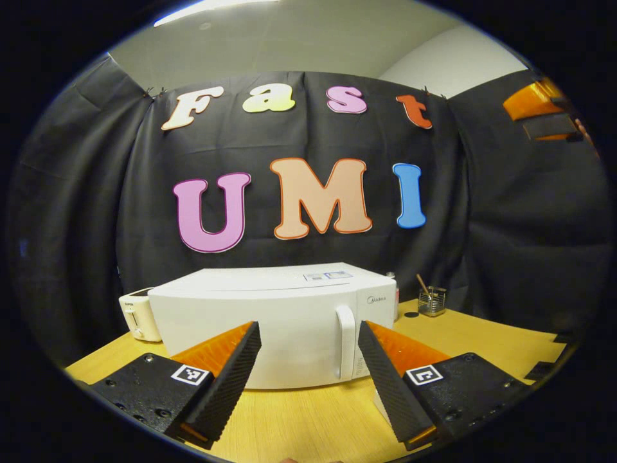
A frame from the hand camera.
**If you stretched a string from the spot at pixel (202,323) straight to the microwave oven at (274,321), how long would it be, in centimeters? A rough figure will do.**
11 cm

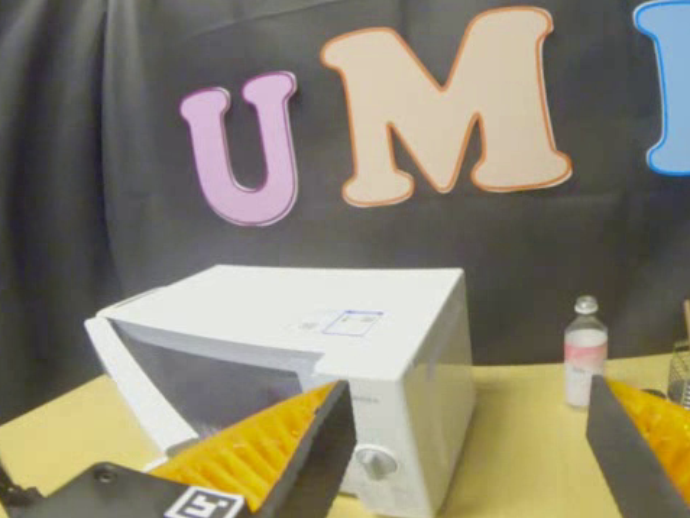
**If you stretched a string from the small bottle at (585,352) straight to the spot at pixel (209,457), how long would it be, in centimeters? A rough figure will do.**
56 cm

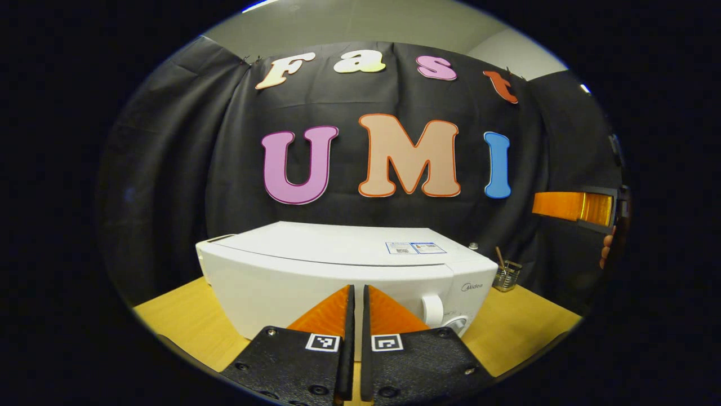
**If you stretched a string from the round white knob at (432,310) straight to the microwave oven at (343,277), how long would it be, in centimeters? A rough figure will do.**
10 cm

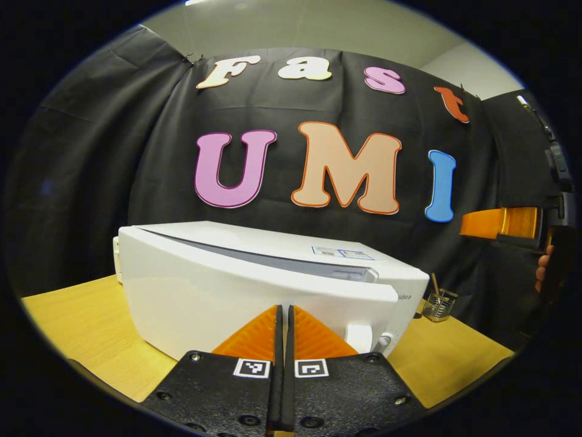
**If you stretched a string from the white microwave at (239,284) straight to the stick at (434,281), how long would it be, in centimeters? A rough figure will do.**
60 cm

